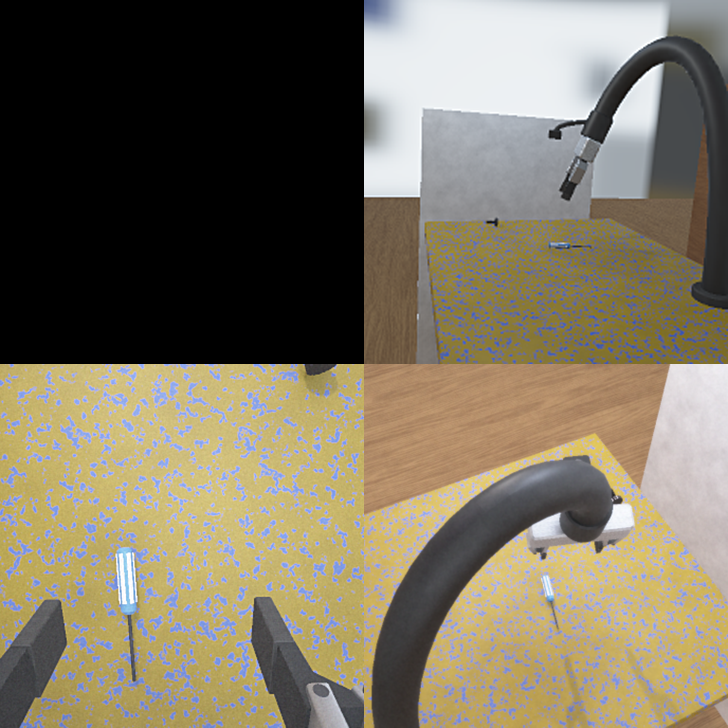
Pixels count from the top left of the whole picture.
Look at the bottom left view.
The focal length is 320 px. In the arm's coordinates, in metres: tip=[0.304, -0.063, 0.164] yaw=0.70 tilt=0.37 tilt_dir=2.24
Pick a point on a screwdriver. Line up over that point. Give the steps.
Screwdriver: at (127, 593)
Going straight down, the gripper lands at: (166, 583)
Offset right in the image ≈ -0.033 m
Offset up in the image ≈ -0.006 m
Image right, in the arm's axes = (cos(yaw), sin(yaw)) = (cos(0.70), sin(0.70)) = (0.765, 0.644)
Image up, in the arm's axes = (-sin(yaw), cos(yaw)) = (-0.644, 0.765)
Move = offset right × image right + offset up × image up = -0.033 × (0.765, 0.644) + (-0.006) × (-0.644, 0.765) = (-0.021, -0.026) m
New position = tip + move = (0.304, -0.063) + (-0.021, -0.026) = (0.283, -0.089) m
Distance to move = √((-0.021)² + (-0.026)²) = 0.033 m
Lined up already (within 0.02 m)? 0.033 ≥ 0.02, so no
